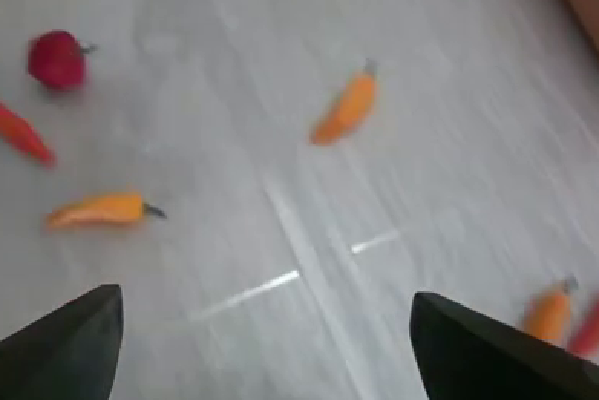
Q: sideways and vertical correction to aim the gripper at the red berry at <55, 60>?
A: 10.9cm left, then 4.3cm up
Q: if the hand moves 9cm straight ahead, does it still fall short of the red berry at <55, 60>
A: Yes
